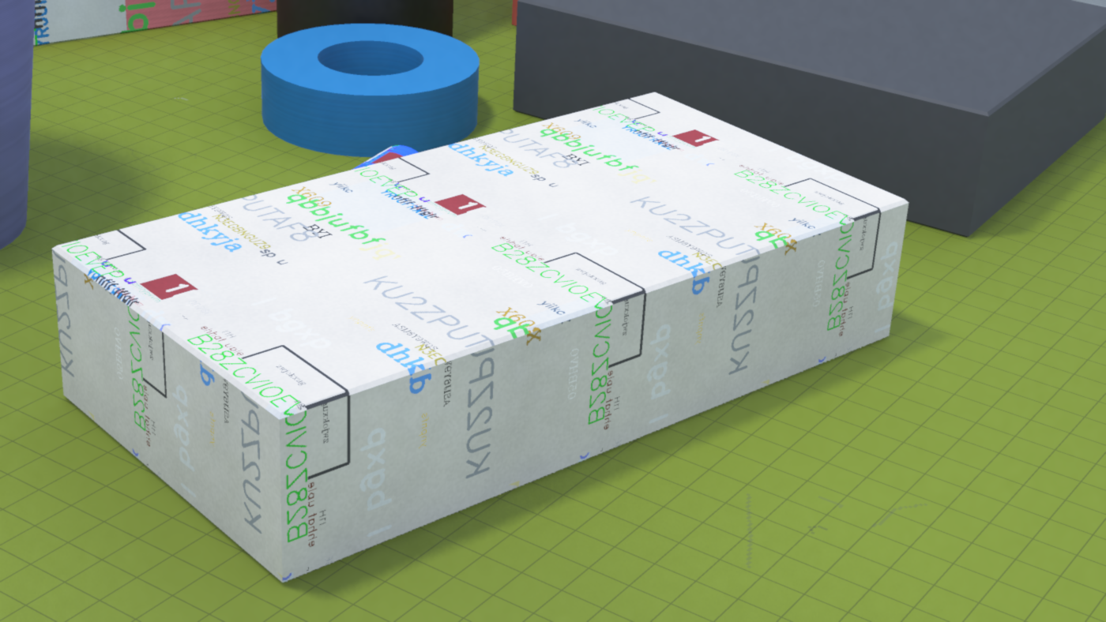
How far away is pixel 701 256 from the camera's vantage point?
397 millimetres

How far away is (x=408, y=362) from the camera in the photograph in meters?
0.347

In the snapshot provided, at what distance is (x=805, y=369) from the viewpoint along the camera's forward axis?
1.409ft

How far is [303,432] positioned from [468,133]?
0.766 feet

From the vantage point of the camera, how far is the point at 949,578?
1.173ft

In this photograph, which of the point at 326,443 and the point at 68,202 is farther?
the point at 68,202

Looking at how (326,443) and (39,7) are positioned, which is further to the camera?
(39,7)

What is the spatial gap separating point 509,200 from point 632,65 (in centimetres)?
13.7

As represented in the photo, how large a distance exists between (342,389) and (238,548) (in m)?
0.042

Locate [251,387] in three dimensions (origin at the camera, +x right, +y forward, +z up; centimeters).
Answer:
(-5.5, 33.6, -1.4)

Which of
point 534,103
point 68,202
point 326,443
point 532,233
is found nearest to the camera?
point 326,443

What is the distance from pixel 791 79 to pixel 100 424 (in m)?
0.224

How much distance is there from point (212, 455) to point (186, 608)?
0.031 meters

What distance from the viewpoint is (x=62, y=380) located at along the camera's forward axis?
409 mm

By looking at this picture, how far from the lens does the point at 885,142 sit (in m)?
0.506

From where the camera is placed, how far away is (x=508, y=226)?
1.330 feet

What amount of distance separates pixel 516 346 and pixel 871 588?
83 millimetres

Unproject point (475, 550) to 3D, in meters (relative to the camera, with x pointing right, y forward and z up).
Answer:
(-0.015, 0.358, -0.047)

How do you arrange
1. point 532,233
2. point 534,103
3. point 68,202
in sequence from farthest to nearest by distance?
point 534,103 > point 68,202 > point 532,233

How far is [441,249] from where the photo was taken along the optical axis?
0.393 metres

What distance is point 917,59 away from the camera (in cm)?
52.4

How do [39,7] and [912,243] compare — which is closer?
[912,243]

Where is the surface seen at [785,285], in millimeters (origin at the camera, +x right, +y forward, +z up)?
(52, 412, 6)
